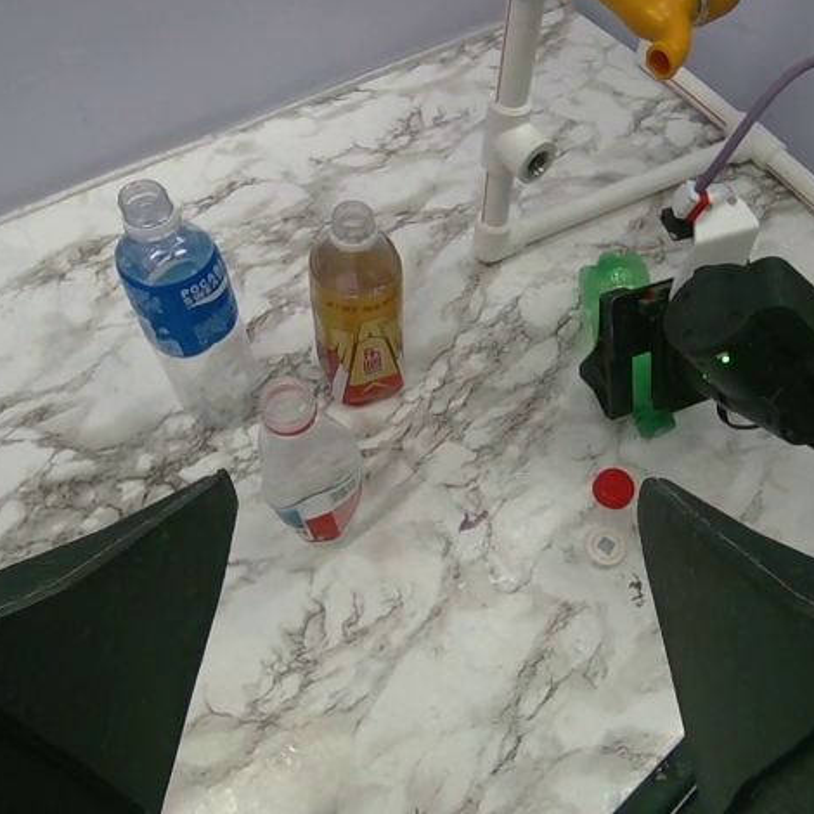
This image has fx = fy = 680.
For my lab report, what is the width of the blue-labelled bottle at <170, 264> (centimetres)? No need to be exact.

6

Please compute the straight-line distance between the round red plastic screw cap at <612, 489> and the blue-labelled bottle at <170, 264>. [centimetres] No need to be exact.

36

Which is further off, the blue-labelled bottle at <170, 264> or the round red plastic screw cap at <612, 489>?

round red plastic screw cap

